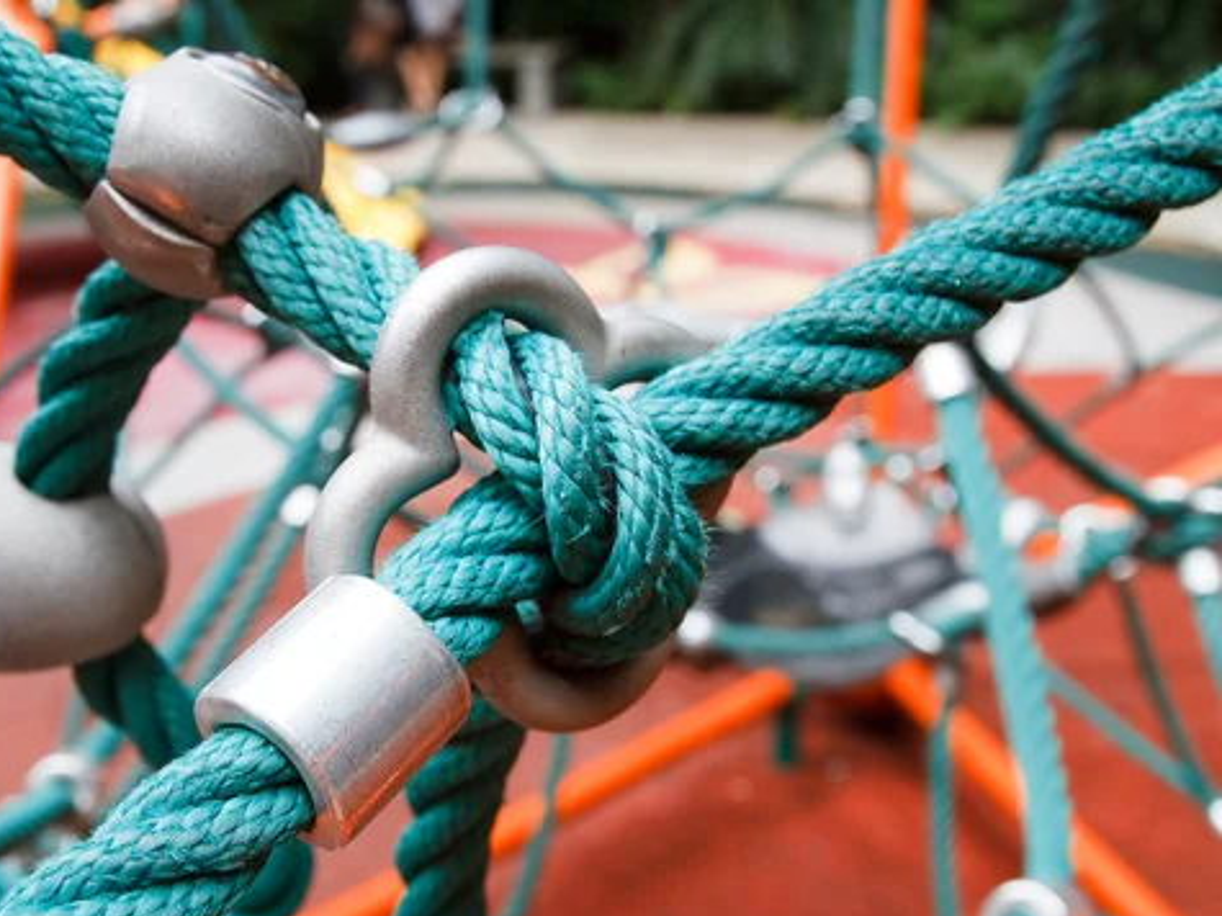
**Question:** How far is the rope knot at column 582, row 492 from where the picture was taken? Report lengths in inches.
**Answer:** about 18.3 inches

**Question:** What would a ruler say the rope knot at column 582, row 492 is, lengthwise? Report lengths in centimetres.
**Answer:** about 8.6 centimetres

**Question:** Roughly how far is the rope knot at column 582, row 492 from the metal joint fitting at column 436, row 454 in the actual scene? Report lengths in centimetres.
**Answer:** about 3.6 centimetres

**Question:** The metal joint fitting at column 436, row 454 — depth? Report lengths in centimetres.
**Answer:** about 47.0 centimetres

